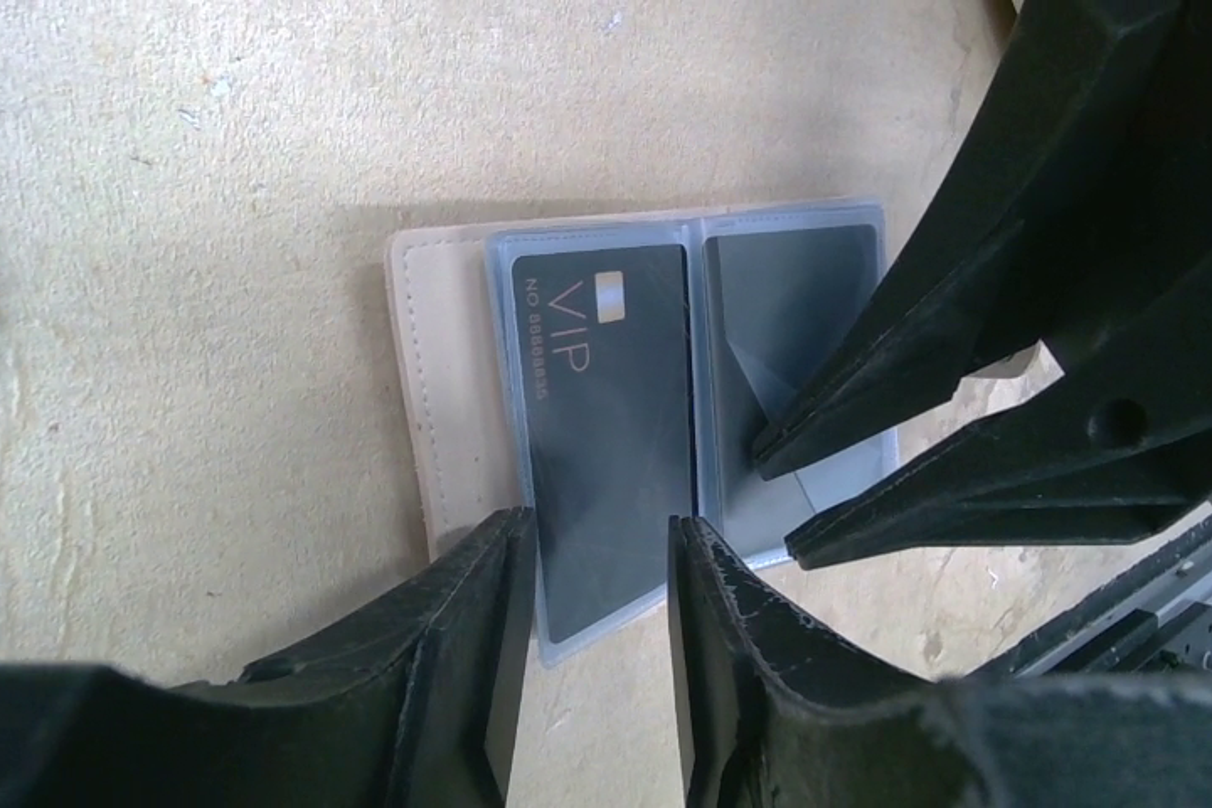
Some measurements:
the thin dark credit card located at (600, 302) major axis length - 8 cm
the thin dark credit card located at (600, 302) depth - 16 cm
